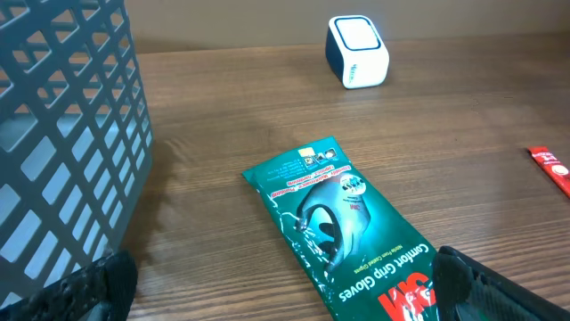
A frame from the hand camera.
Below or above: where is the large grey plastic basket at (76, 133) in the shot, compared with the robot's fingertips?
Above
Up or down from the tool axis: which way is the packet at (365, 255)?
Down
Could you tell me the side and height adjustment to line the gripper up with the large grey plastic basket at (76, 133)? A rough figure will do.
14 centimeters to the left, then 0 centimeters up
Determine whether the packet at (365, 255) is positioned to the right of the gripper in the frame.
Yes
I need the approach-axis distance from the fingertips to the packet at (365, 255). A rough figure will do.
15 centimeters
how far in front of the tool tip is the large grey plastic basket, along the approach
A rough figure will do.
11 centimeters
